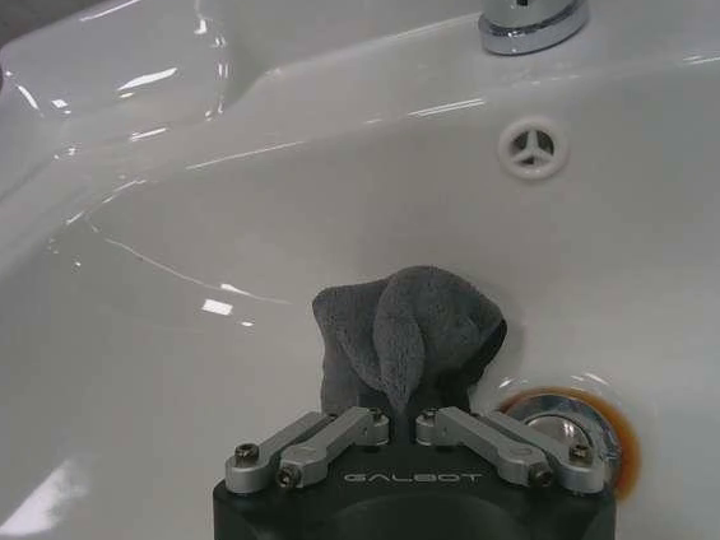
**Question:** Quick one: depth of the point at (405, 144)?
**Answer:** 23.0 cm.

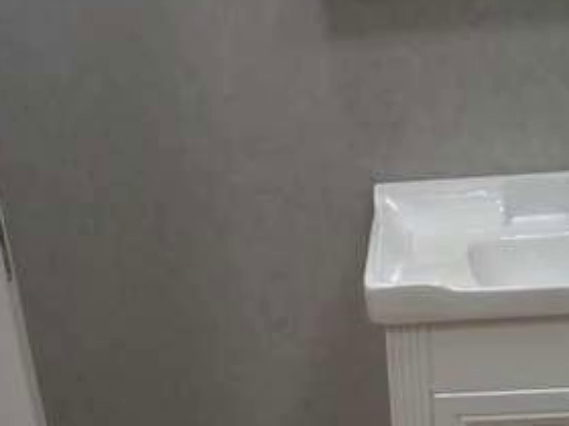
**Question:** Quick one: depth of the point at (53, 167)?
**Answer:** 142.0 cm.

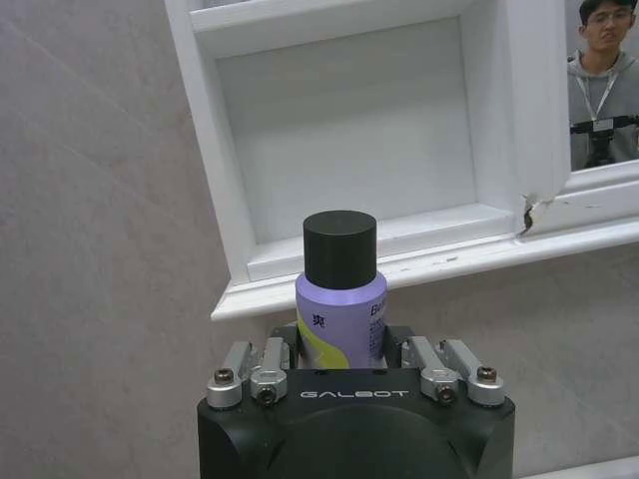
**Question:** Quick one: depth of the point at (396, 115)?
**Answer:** 44.1 cm.

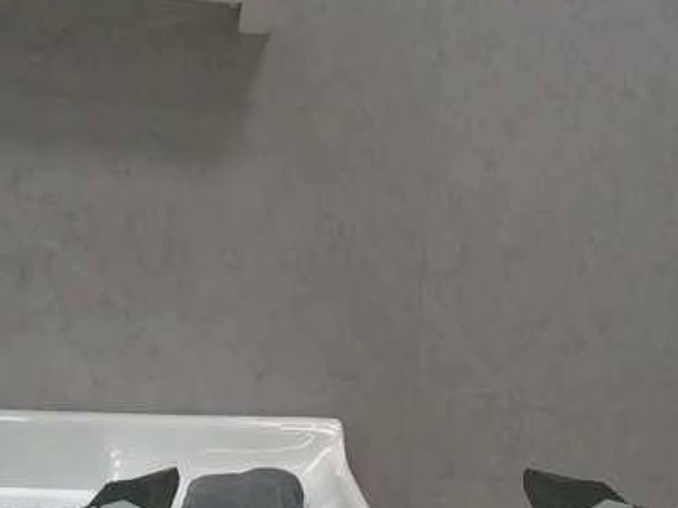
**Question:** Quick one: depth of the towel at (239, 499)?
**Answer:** 53.5 cm.

